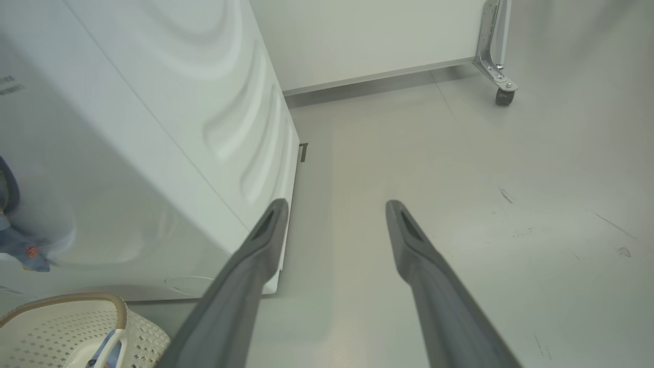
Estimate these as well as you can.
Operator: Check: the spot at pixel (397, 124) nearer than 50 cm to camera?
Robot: No
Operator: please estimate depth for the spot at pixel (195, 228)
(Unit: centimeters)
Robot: Approx. 27.1 cm
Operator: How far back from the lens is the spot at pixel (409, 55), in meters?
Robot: Approx. 0.717 m
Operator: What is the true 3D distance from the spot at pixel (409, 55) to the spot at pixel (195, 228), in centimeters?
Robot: Approx. 71.8 cm
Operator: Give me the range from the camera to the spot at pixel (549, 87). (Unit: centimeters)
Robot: Approx. 67.1 cm
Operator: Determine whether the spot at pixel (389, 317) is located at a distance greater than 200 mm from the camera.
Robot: Yes
